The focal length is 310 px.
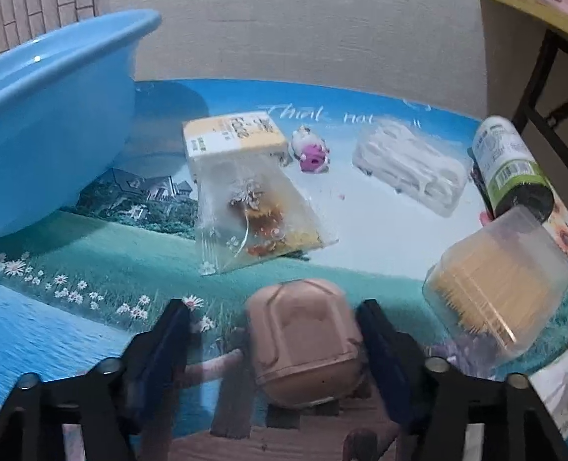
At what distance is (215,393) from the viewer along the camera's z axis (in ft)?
0.343

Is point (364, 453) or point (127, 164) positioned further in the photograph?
point (127, 164)

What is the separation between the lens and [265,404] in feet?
0.339

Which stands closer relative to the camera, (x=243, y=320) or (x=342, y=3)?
(x=243, y=320)

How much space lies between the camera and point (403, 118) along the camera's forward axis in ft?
0.890

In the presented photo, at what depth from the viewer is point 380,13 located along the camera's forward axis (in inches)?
21.02

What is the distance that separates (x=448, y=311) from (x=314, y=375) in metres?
0.078

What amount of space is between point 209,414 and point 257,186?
110mm

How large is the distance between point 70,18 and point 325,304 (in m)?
0.992

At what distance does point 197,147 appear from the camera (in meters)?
0.171

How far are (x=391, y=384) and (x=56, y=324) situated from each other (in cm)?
14.6

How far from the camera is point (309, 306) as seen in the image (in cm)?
10.4

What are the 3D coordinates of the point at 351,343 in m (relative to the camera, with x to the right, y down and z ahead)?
(0.023, 0.039, 0.097)

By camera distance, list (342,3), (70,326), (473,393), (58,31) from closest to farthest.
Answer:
(473,393) < (70,326) < (58,31) < (342,3)

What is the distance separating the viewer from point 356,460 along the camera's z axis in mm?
89

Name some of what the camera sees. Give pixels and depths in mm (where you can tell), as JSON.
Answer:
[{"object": "small toy", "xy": [312, 147], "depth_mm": 190}, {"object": "white pack", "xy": [413, 167], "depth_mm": 185}, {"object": "clear snack bag", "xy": [255, 217]}, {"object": "picture-printed table", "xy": [2, 326]}, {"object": "pink rounded case", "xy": [299, 345], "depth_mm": 94}, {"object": "yellow box", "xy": [232, 132], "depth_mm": 184}]

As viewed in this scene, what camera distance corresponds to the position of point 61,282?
12.8 centimetres

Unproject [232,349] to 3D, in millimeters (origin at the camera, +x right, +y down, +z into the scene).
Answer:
(-21, 49, 118)
